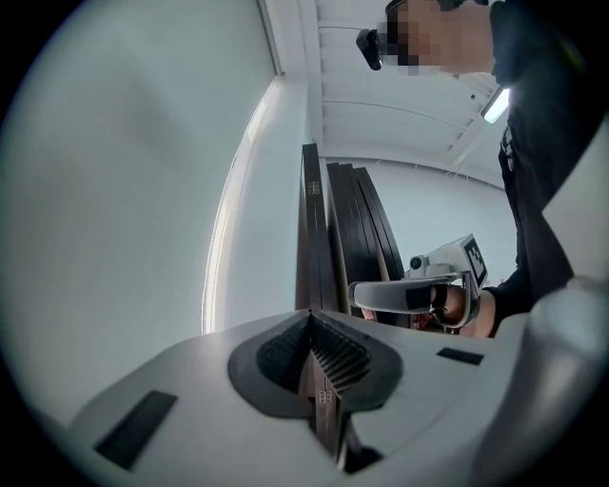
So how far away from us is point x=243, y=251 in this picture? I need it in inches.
About 14.6 in from the camera.
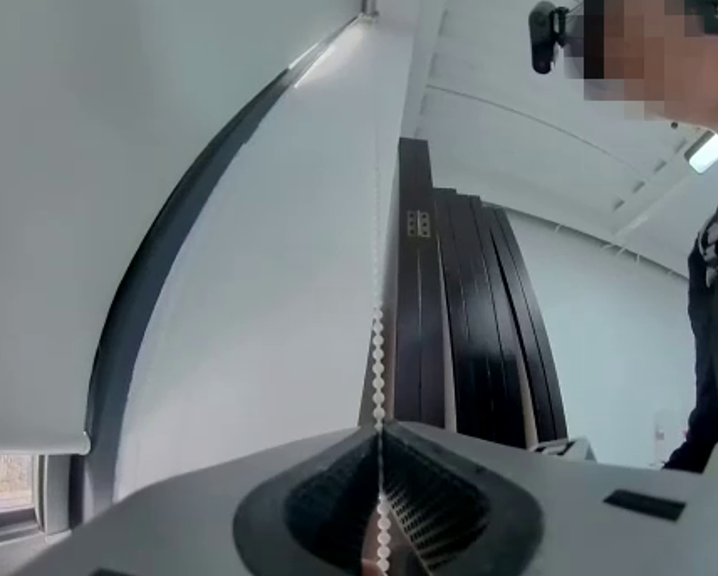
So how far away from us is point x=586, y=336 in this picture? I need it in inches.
About 53.2 in from the camera.
